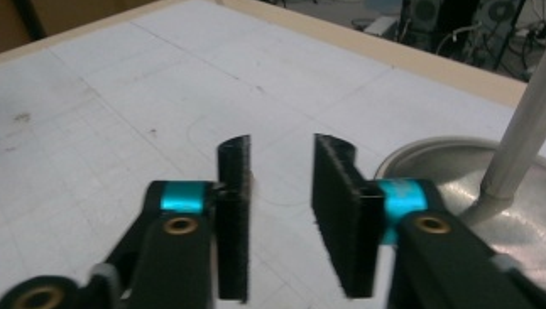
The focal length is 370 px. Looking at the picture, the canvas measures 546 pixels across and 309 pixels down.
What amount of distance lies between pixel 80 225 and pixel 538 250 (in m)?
0.293

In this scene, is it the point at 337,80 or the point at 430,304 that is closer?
the point at 430,304

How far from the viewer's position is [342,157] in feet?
0.308

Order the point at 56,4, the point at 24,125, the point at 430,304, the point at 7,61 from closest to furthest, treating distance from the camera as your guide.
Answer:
1. the point at 430,304
2. the point at 24,125
3. the point at 7,61
4. the point at 56,4

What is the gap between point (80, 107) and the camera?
376 millimetres

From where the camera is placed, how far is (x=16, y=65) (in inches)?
18.40

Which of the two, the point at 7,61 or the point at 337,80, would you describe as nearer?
the point at 337,80

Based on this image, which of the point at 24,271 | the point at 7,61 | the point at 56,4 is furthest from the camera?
the point at 56,4

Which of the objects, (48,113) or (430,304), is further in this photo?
(48,113)

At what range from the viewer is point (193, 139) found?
325mm

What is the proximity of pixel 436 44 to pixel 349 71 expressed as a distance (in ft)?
4.619

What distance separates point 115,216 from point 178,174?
0.189 ft

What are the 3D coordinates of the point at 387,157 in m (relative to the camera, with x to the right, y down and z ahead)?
(0.089, 0.003, 0.295)

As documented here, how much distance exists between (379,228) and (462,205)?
202 millimetres

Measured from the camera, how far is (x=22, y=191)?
0.929ft

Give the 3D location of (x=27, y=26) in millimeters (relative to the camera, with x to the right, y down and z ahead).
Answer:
(-1041, -547, 1473)

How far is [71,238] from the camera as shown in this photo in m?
0.246

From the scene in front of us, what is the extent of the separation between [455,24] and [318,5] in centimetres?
97.8

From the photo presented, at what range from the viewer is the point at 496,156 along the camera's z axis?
23.1cm

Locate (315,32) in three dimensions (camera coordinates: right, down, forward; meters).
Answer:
(0.055, -0.162, 0.492)

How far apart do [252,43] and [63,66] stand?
0.810 ft

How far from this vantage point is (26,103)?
0.388 metres

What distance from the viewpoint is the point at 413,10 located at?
5.161ft
